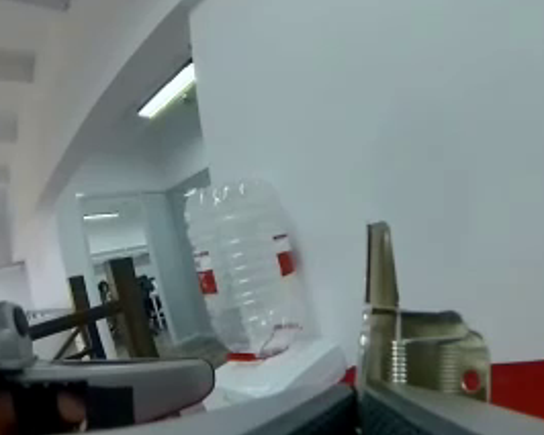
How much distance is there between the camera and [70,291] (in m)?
2.995

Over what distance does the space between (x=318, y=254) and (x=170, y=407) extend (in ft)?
2.377

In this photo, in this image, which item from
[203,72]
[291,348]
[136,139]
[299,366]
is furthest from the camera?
[136,139]

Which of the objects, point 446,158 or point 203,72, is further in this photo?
point 203,72

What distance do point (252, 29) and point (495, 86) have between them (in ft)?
2.574

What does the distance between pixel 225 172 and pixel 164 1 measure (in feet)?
2.872

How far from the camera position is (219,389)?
0.738 meters

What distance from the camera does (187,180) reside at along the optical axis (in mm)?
4462

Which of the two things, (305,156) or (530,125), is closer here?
(530,125)

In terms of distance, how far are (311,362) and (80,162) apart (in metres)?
2.809

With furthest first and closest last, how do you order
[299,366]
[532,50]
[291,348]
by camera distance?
1. [291,348]
2. [299,366]
3. [532,50]

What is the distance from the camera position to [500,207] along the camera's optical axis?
0.533 m

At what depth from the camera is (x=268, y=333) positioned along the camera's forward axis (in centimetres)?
77.8

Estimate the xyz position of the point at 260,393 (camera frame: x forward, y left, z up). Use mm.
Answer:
(642, 39, -389)

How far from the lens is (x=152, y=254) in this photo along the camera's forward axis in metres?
4.789

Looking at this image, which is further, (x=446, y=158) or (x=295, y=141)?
(x=295, y=141)

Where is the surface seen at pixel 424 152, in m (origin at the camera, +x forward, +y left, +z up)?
(0.638, -0.340, 0.154)

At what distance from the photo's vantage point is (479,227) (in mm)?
565

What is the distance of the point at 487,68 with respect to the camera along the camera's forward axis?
52.6 centimetres

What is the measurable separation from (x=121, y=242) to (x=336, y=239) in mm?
4978

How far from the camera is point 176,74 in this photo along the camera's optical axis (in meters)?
3.175

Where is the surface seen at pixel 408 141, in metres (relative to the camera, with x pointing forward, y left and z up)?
(0.663, -0.310, 0.182)

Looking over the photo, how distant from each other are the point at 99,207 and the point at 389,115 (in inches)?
196.46
